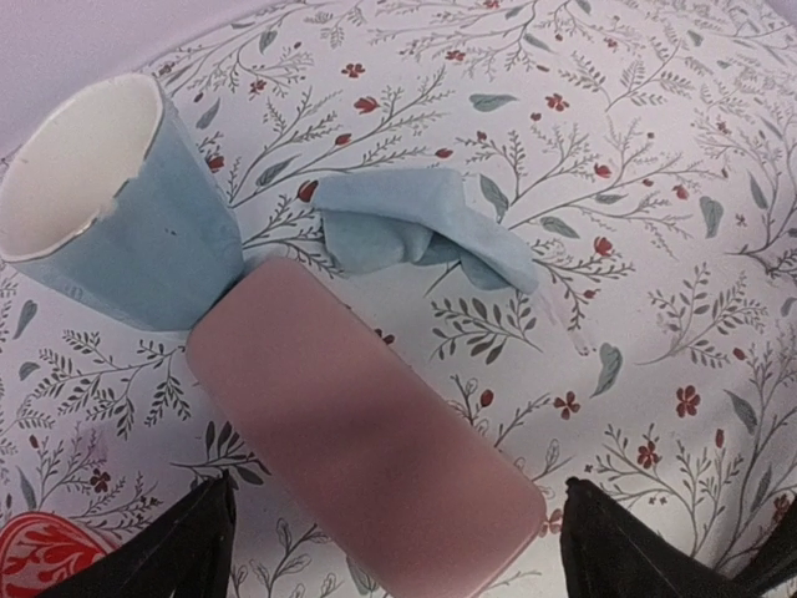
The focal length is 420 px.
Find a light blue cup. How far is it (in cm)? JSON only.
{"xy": [115, 214], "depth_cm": 10.5}
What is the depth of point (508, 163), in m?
0.232
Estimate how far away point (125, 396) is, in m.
0.194
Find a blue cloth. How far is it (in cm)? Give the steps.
Position in the image: (386, 218)
Endpoints: (320, 211), (515, 235)
Size in the image = sqrt((515 - 320)^2 + (235 - 211)^2) = 196 px
Actual size ≈ 10.0 cm
Depth = focal length * actual size / size in the image = 420 * 10.0 / 196 = 21.4 cm
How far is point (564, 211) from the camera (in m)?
0.219
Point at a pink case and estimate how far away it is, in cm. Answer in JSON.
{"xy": [391, 472], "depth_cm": 14.7}
